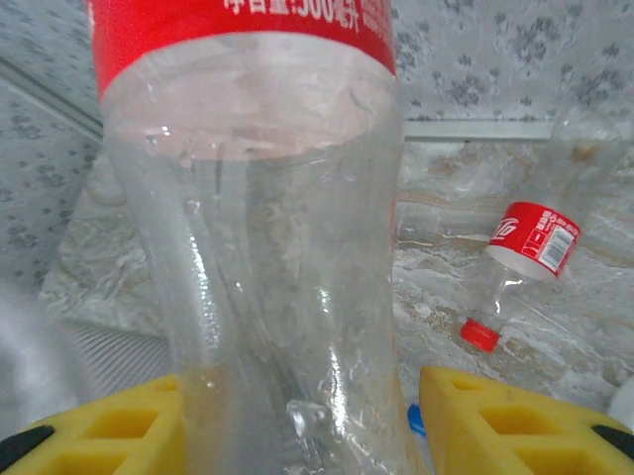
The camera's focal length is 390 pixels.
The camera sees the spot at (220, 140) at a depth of 7 cm.
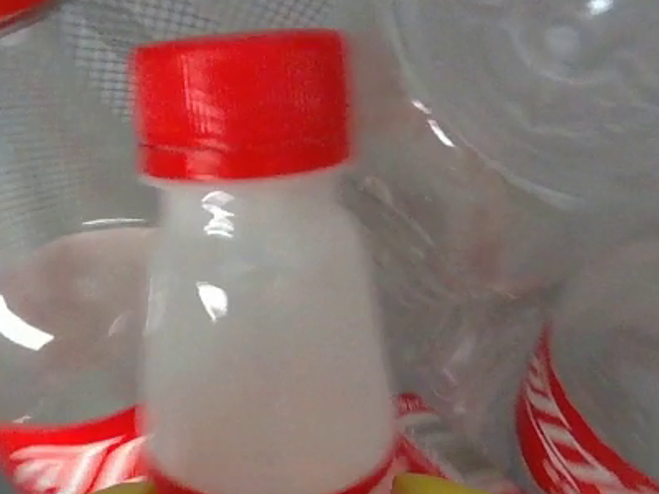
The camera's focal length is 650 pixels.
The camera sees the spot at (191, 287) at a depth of 9 cm.
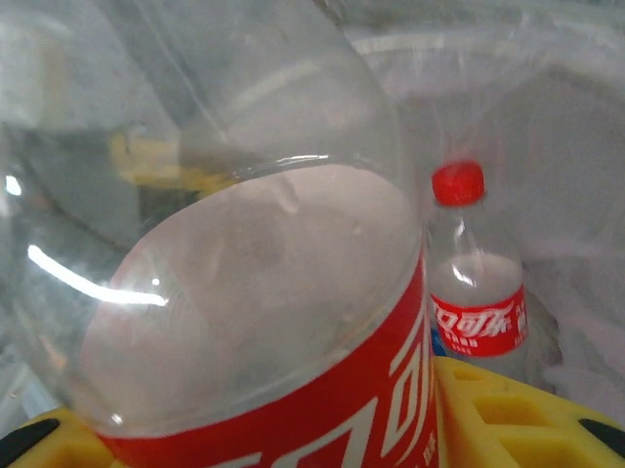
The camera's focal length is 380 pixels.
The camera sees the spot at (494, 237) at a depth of 25 cm.
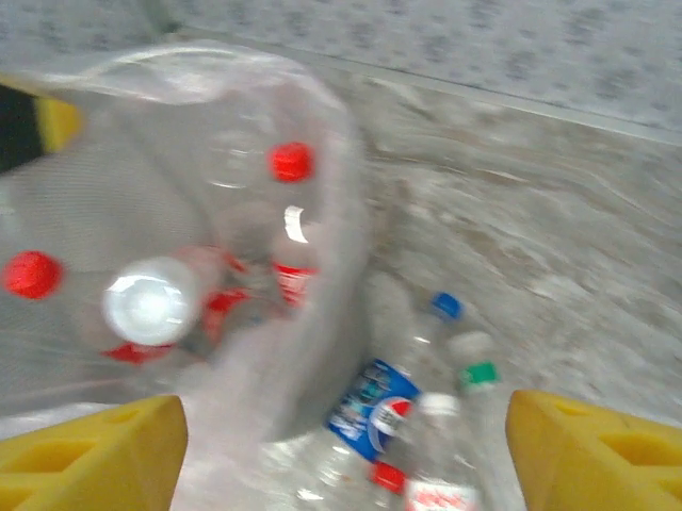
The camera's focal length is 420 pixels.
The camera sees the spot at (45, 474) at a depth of 6 cm.
